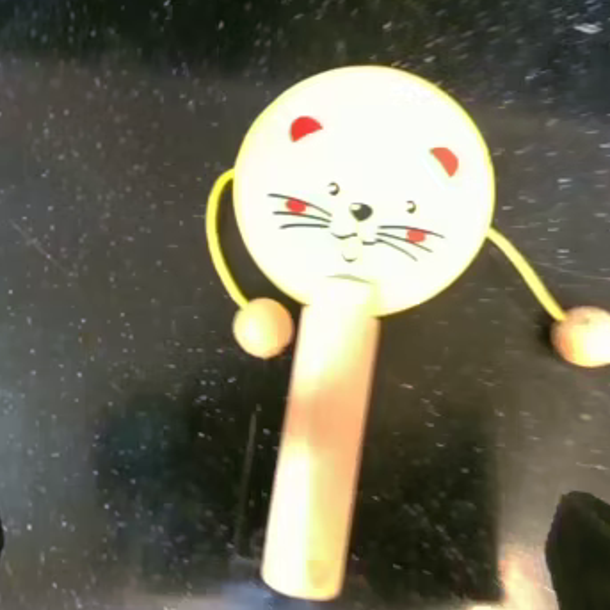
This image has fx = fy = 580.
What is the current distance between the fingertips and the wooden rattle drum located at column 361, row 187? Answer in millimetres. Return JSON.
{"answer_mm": 56}
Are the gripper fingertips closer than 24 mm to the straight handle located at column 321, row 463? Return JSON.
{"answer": true}
